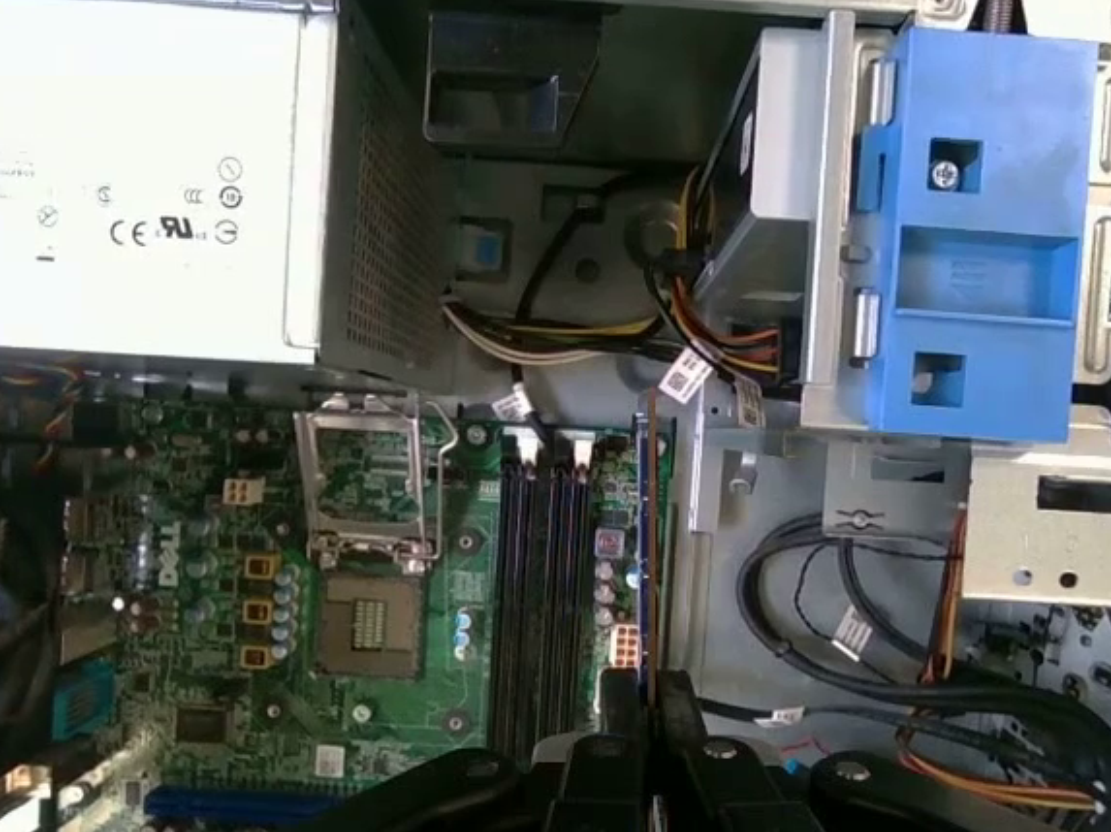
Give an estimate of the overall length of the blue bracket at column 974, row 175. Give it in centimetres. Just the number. 8.1
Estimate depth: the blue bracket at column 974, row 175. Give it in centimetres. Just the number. 15.6
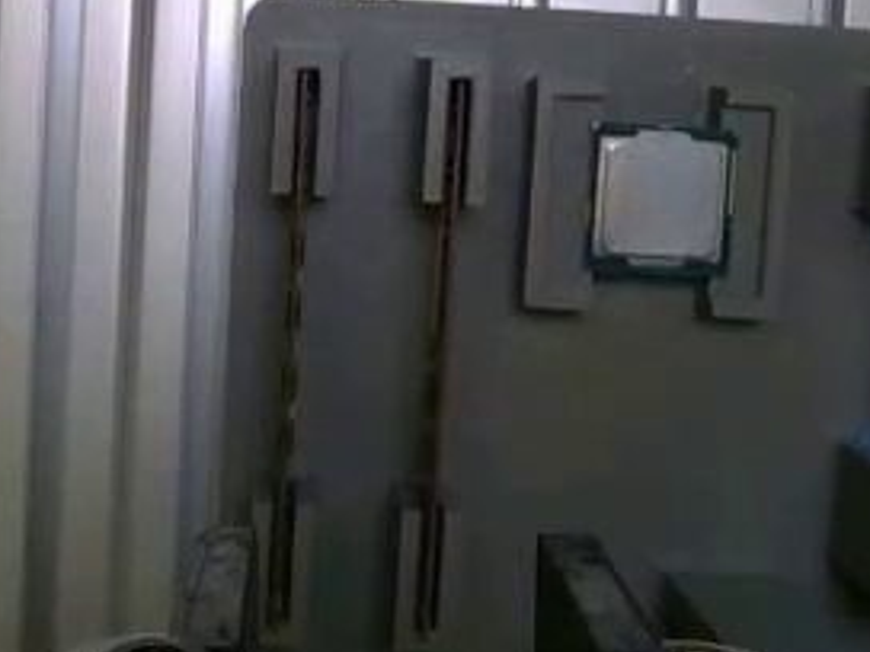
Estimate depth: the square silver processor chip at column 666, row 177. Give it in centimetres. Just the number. 30.9
